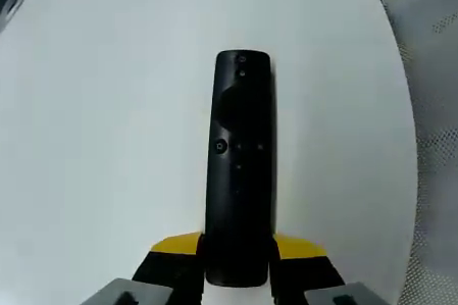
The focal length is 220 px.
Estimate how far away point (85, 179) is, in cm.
12.9
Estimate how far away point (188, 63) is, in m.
0.151
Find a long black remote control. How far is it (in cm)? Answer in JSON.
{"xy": [239, 233], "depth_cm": 10.3}
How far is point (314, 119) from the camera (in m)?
0.139
